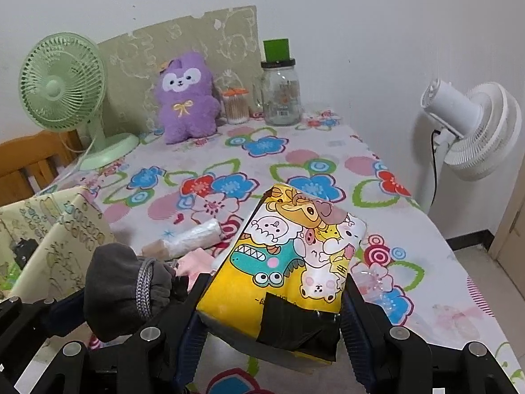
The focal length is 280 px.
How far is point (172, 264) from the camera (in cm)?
26.1
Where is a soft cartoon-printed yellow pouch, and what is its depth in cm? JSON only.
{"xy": [275, 292], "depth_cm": 9.4}
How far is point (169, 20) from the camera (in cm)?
53.3
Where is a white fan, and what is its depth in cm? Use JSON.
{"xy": [481, 122], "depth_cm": 52.5}
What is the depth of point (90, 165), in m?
0.54
